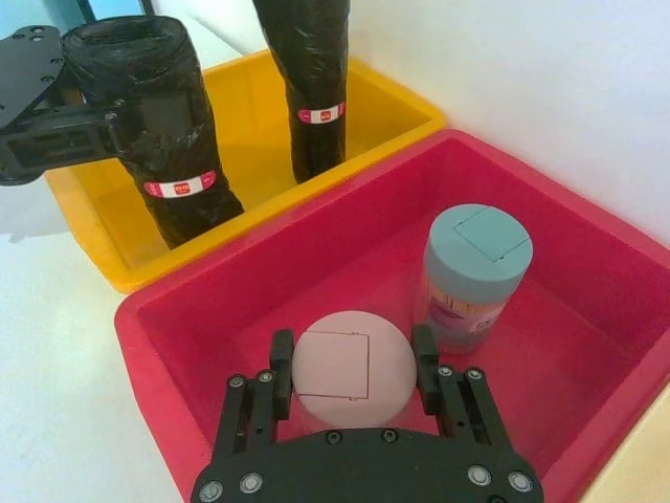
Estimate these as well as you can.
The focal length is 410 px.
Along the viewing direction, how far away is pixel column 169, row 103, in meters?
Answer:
Looks like 0.179 m.
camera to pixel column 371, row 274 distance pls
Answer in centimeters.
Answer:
Looks like 27.9 cm.
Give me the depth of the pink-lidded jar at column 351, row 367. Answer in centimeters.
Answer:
Somewhere near 15.3 cm.
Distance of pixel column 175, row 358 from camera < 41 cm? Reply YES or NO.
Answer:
YES
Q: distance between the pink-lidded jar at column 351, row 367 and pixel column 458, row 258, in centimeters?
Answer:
roughly 7.3 cm
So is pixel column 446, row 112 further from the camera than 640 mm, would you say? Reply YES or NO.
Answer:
NO
